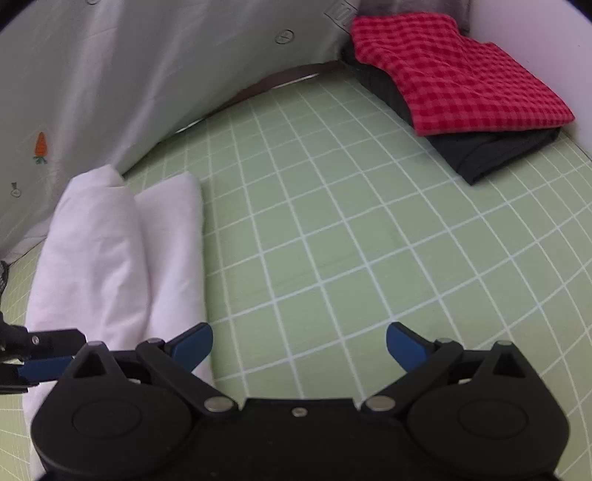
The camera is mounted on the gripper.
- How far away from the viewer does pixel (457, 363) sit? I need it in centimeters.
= 7
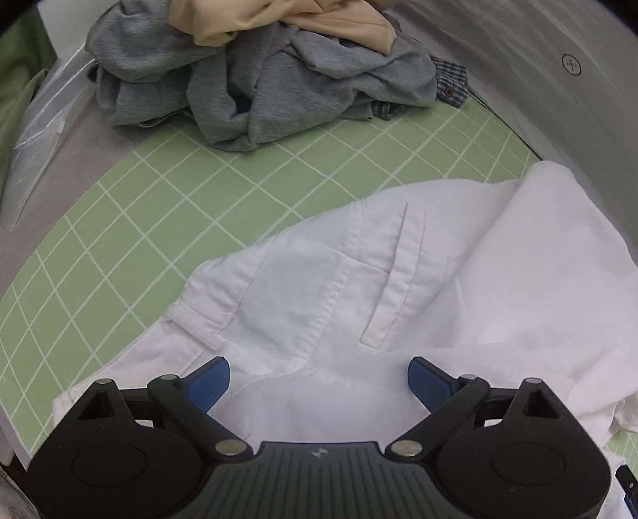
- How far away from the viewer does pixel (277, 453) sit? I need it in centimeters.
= 6
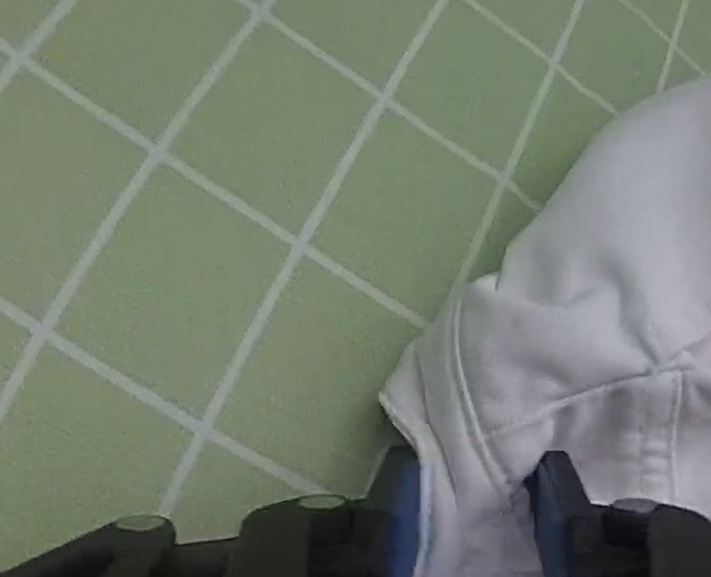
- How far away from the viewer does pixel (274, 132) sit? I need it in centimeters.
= 19
